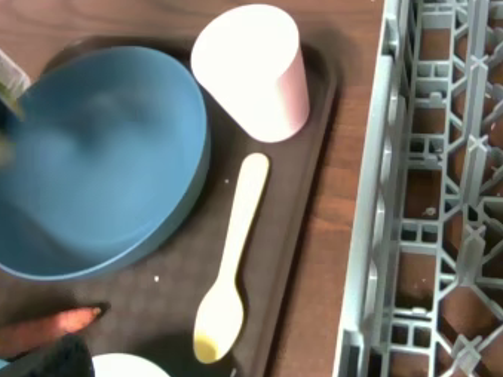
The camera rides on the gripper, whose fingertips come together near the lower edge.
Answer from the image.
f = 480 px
Input: What planar nudge makes the fingers point straight at the pink cup at <247, 64>? Use cm. Return JSON. Positive means left and down.
Output: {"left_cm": 5.2, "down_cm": -1.6}
Input: Determine the left-right offset of the spoon at <217, 325> from the fingertips. Use cm. Return JSON. Count left as positive.
Output: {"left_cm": 7.2}
Input: Along the gripper's axis, how far is the pink cup at <247, 64> ahead of the jaws? Use cm. Return JSON.
Output: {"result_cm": 26.8}
Input: Ignoring left-right and up-down, how far ahead of the fingers along the gripper's pointing direction is the spoon at <217, 325>? Use cm. Return JSON.
Output: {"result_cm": 19.1}
